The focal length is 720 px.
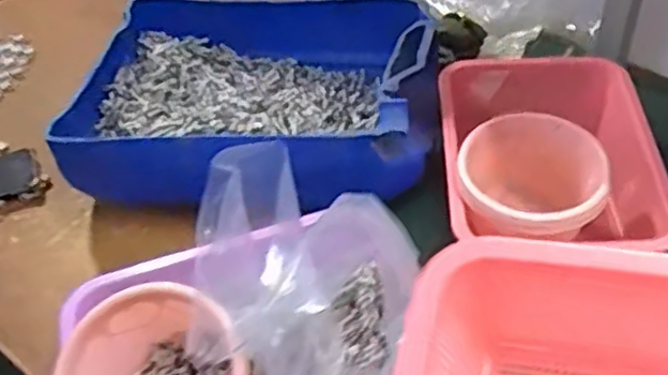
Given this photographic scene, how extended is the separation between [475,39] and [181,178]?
1.490 feet

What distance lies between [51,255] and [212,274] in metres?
0.238

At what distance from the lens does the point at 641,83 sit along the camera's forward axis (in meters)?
1.006

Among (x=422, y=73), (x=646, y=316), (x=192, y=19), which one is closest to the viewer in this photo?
(x=646, y=316)

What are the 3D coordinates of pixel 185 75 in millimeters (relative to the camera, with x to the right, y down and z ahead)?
(-184, -139, 938)

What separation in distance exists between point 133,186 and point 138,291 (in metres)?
0.286

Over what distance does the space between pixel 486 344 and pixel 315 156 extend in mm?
384

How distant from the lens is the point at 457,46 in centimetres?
100.7

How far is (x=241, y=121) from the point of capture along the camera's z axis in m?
0.865

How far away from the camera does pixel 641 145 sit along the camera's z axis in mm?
858

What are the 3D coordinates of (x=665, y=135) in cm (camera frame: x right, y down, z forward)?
(48.7, -7.6, 103.3)

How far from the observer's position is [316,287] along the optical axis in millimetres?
489

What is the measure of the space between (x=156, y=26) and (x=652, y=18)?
2.121 ft

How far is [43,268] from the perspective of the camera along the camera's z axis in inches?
32.43

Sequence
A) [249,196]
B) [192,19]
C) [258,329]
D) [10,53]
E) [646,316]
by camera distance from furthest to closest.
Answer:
[10,53]
[192,19]
[249,196]
[258,329]
[646,316]

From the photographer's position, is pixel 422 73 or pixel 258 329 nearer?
pixel 258 329

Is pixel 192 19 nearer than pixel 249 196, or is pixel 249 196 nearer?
pixel 249 196

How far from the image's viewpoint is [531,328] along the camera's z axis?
14.78 inches

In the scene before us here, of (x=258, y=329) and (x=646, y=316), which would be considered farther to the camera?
(x=258, y=329)

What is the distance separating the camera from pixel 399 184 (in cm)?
78.2

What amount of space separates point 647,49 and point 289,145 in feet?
1.827

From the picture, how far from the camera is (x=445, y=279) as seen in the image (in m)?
0.351

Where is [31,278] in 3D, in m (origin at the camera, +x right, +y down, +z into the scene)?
(-0.331, 0.101, 0.819)
